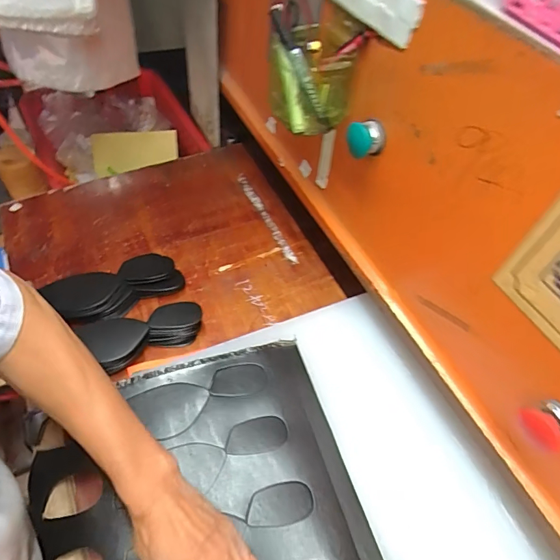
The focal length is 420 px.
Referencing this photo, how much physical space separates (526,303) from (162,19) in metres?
1.266

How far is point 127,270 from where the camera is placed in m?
0.624

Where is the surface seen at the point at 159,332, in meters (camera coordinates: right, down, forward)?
(-0.169, 0.074, 0.576)

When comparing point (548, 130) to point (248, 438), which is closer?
point (548, 130)

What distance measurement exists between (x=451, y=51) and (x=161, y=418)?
1.530 ft

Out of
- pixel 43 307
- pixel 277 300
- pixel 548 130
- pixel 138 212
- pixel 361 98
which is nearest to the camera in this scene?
pixel 548 130

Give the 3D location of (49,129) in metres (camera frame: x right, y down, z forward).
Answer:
(-0.556, -0.363, 0.982)

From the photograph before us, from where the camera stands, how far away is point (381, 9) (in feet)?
1.258

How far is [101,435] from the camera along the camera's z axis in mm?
374

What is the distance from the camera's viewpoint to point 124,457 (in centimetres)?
37.6

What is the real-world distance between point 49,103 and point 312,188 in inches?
34.70

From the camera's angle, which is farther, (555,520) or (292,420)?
(292,420)

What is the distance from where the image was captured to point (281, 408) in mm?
509

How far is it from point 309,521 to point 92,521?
226mm

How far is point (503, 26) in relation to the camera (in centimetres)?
29.7

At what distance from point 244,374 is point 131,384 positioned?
13.9 cm

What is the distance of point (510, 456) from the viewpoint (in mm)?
428

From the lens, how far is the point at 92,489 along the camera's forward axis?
1.590 feet

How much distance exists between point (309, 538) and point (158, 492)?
164 millimetres

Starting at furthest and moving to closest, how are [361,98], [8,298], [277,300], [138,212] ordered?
[138,212], [277,300], [361,98], [8,298]

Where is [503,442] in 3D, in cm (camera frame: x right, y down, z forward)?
(22.7, 16.7, 43.9)

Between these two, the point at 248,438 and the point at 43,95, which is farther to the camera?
the point at 43,95

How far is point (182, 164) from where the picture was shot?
0.843 metres
